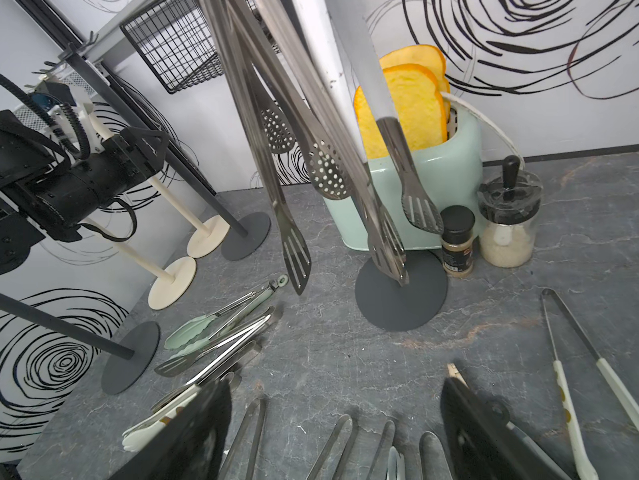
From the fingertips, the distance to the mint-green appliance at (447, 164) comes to 28.4 cm.
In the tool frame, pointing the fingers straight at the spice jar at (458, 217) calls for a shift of 14.5 cm to the right and 3.3 cm down.
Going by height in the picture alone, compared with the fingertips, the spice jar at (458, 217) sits higher.
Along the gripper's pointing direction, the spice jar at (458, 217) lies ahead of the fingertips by 23.4 cm.
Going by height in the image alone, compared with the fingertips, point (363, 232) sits higher.
